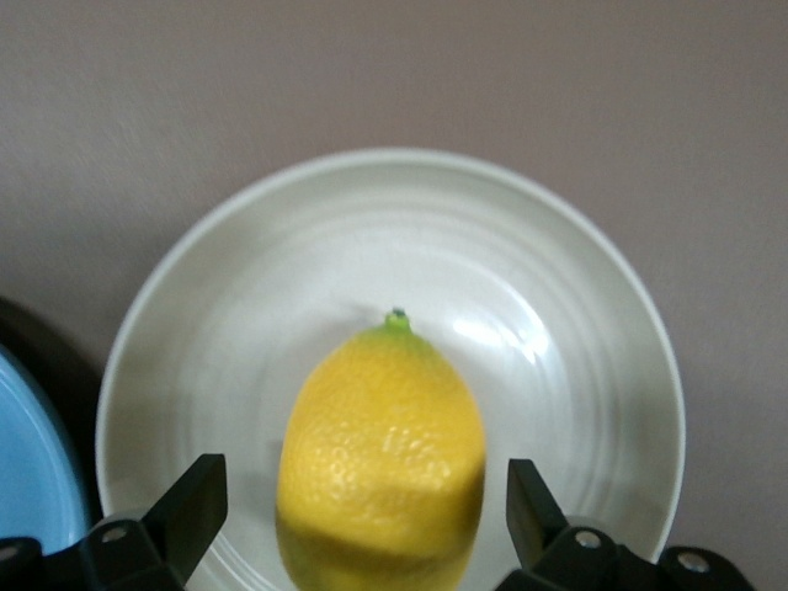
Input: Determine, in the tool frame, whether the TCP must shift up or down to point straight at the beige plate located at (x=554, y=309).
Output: up
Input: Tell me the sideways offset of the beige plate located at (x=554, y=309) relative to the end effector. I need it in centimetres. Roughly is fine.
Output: right 7
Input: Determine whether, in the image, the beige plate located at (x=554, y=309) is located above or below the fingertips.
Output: above
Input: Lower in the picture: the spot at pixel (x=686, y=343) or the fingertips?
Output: the fingertips
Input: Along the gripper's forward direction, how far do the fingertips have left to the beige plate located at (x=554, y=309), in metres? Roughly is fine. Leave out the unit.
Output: 0.01
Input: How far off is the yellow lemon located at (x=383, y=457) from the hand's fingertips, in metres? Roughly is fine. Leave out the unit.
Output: 0.04
